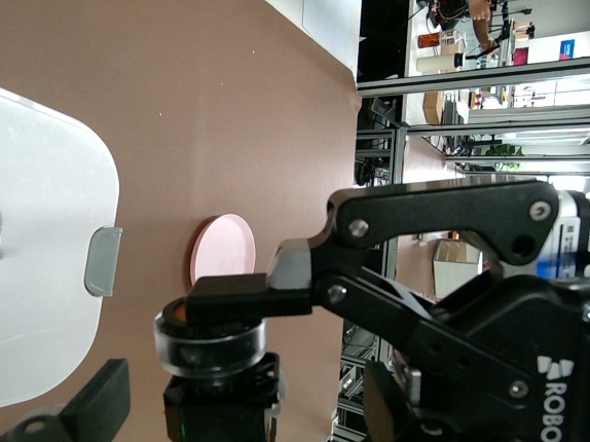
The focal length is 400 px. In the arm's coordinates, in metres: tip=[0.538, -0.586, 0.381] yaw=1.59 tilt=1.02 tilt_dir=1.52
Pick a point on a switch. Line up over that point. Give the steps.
Switch: pixel (214, 375)
Spot straight below the gripper: (246, 382)
Offset right in the image ~ -0.018 m
Offset up in the image ~ 0.010 m
Image right, in the arm's axes = (cos(yaw), sin(yaw)) = (cos(1.59), sin(1.59)) = (-0.019, 1.000)
Image up, in the arm's axes = (-sin(yaw), cos(yaw)) = (-1.000, -0.019)
Move = offset right * image right + offset up * image up = -0.018 * (-0.019, 1.000) + 0.010 * (-1.000, -0.019) = (-0.010, -0.018) m
Goal = tip + move = (0.538, -0.586) + (-0.010, -0.018) = (0.528, -0.604) m
Distance to move = sqrt((-0.010)**2 + (-0.018)**2) = 0.021 m
Already lined up (within 0.02 m)? 0.021 >= 0.02, so no
